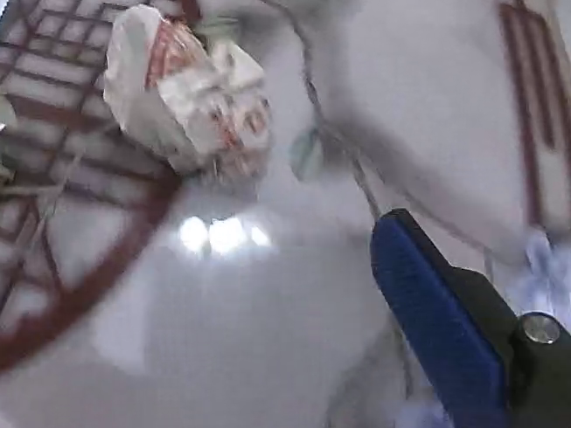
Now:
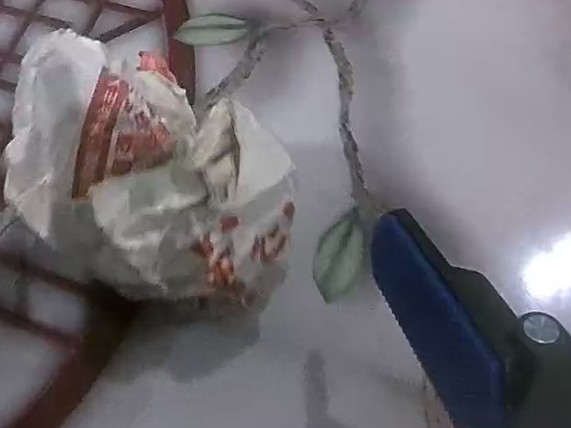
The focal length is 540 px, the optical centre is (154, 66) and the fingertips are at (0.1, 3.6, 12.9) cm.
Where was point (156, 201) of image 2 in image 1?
[191, 85]
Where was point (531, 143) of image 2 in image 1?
[449, 91]
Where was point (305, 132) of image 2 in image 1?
[281, 83]
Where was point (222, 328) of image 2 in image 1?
[234, 195]
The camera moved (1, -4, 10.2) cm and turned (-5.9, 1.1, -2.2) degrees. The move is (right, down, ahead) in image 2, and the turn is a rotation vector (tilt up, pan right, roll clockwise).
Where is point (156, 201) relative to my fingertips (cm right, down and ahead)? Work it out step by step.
Same point in image 1: (191, 85)
Lens distortion: small
Corrected for the turn = (191, 85) rotated by (5.9, -1.1, 2.2) degrees = (181, 31)
Disparity in y = 31 - 201 = -170 px
Pixels from centre = 31 - 66 = -35 px
Depth = (focal length × move down - pixels from centre × move ahead) / disparity = (540 × (-4) - (-35) × 10.2) / (-170) = (-2160 - (-357)) / (-170) = -1803 / (-170) = 10.6 cm
Right of the camera = (x - centre x) × depth / focal length = (156 - 154) × 10.6 / 540 = 0.0 cm
Down from the camera = (y - centre y) × depth / focal length = (201 - 66) × 10.6 / 540 = 2.6 cm
Offset = (right, down, depth) - fingertips = (0.0, 2.6, 10.6) - (0.1, 3.6, 12.9) = (-0.1, -1.0, -2.3) cm
Would the fingertips close on that exact spot? maybe
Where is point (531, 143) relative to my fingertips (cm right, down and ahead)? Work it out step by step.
Same point in image 1: (449, 91)
Lens distortion: too large to triangulate
Depth ≈ 17.9 cm
Right of the camera ≈ 15.4 cm
Down from the camera ≈ 3.2 cm
Offset = (right, down, depth) - fingertips = (15.4, 3.2, 17.9) - (0.1, 3.6, 12.9) = (15.3, -0.4, 5.0) cm
Would the fingertips close on that exact spot? no
